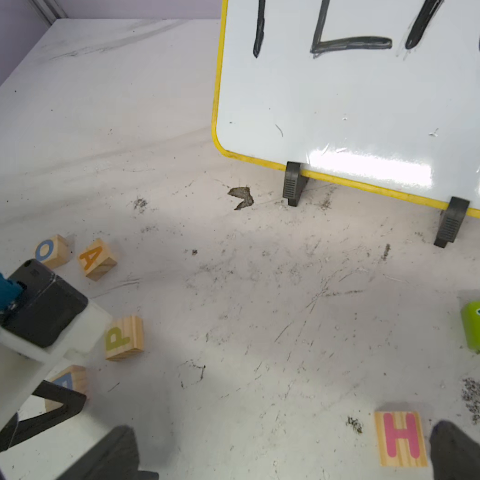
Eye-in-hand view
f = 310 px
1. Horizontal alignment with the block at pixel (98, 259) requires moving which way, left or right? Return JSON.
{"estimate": "left"}
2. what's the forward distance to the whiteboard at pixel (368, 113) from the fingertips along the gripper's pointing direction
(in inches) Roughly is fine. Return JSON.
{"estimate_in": 9}
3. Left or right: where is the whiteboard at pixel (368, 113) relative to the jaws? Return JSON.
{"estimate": "right"}
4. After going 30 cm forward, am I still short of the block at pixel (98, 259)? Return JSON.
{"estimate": false}
